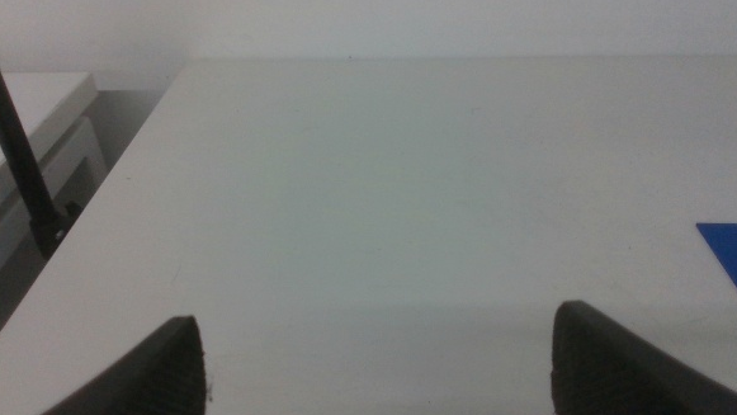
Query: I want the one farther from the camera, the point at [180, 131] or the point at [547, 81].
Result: the point at [547, 81]
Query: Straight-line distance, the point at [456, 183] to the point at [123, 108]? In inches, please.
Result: about 17.0 inches
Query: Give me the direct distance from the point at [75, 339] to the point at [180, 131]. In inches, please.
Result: about 9.3 inches
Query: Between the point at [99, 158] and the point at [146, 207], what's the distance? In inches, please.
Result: about 10.7 inches
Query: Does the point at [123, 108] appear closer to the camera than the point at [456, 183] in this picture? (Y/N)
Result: N
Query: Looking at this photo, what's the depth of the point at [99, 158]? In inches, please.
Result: about 24.5 inches
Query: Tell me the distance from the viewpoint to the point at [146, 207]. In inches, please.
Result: about 15.6 inches
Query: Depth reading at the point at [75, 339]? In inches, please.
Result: about 11.7 inches
